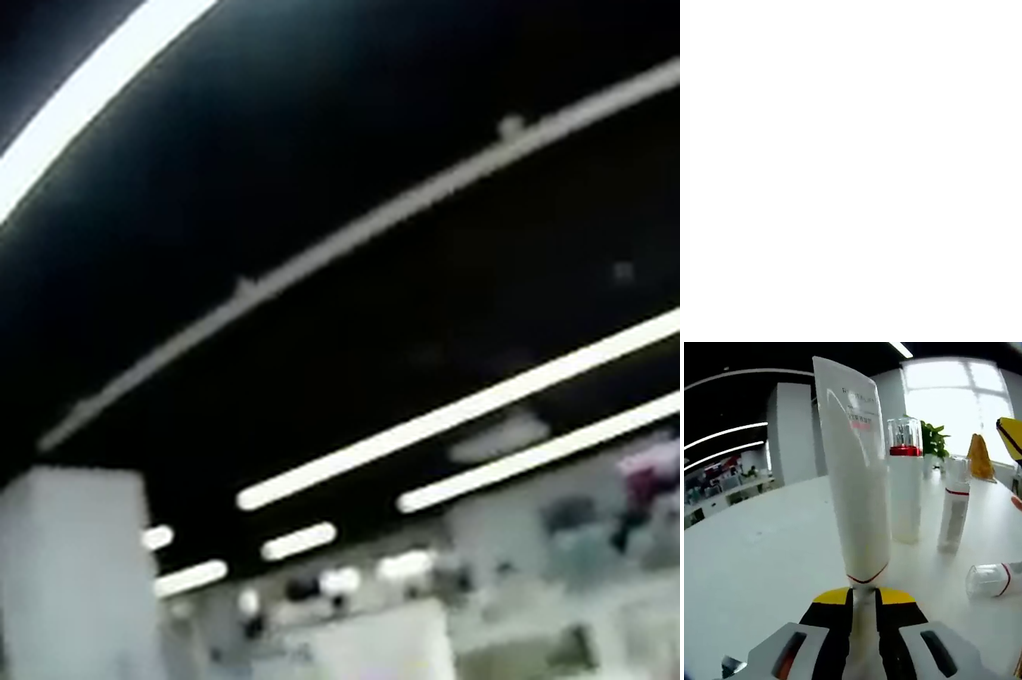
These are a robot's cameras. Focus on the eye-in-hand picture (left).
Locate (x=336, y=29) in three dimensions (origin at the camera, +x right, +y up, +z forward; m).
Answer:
(-0.048, 1.168, 2.291)

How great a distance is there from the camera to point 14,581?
12.877 ft

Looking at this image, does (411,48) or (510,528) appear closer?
(411,48)

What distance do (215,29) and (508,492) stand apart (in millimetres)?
3966

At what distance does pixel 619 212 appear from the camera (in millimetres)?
3345

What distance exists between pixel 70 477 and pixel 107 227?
214.8 centimetres

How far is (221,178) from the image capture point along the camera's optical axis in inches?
113.82

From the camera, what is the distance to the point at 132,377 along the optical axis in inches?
155.14

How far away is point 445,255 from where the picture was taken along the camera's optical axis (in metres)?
3.56

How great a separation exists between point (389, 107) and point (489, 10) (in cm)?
59.8

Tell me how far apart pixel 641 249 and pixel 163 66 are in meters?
2.88

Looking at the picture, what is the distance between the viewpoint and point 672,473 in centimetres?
436.3

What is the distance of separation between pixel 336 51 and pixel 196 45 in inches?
20.91

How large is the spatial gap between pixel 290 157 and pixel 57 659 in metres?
3.25

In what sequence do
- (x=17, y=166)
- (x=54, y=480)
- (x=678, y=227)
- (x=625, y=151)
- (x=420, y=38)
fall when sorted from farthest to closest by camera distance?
(x=54, y=480), (x=678, y=227), (x=625, y=151), (x=420, y=38), (x=17, y=166)

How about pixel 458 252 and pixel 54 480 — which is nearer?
pixel 458 252

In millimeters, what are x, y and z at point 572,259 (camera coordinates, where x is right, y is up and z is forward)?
(1354, 499, 3709)

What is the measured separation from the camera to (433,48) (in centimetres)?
241.0

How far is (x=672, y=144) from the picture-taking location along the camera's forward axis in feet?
9.46

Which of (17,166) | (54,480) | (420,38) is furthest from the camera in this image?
(54,480)

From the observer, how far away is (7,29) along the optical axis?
1.88 meters

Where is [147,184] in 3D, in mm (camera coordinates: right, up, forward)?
(-873, 703, 2830)

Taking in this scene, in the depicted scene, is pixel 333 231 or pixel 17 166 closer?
pixel 17 166
